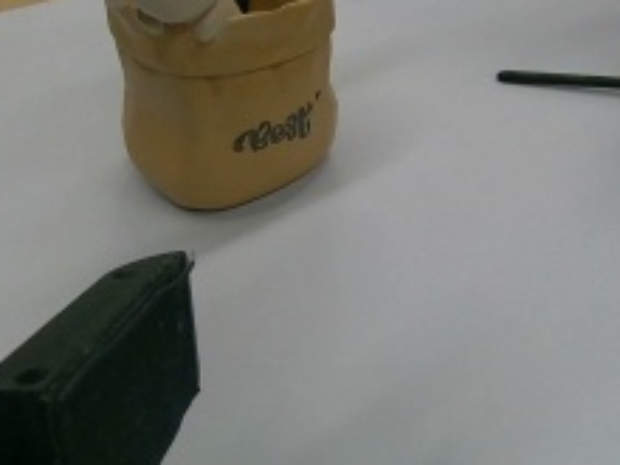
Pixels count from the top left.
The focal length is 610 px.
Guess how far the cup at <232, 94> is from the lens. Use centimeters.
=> Roughly 21.2 centimeters from the viewpoint.
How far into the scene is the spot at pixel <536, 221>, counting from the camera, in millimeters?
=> Somewhere near 241 millimeters.
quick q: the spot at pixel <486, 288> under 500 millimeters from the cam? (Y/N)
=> Y.
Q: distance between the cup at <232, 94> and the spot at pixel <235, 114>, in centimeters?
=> The distance is about 0.7 centimeters.
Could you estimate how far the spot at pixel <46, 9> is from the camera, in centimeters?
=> Looks like 36.6 centimeters.
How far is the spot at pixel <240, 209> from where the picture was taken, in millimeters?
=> It's about 249 millimeters away.
